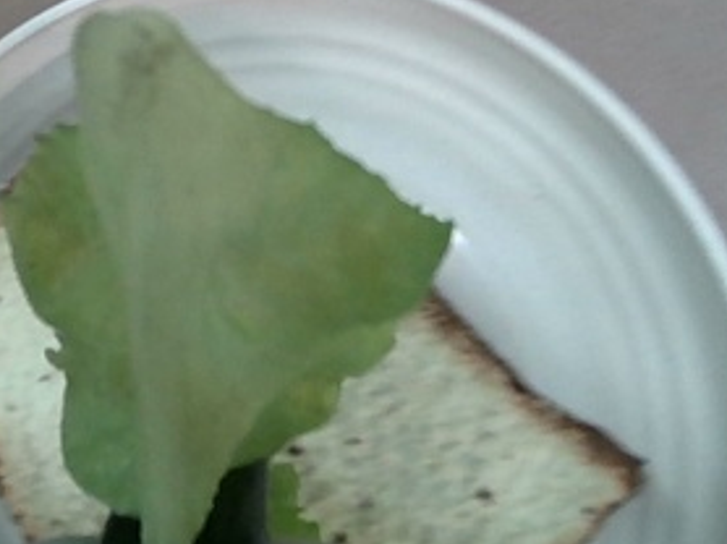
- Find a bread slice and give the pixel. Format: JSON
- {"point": [474, 469]}
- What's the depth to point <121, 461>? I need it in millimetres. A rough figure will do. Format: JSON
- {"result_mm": 138}
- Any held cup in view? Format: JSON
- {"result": false}
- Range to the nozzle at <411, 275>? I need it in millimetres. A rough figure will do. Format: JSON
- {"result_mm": null}
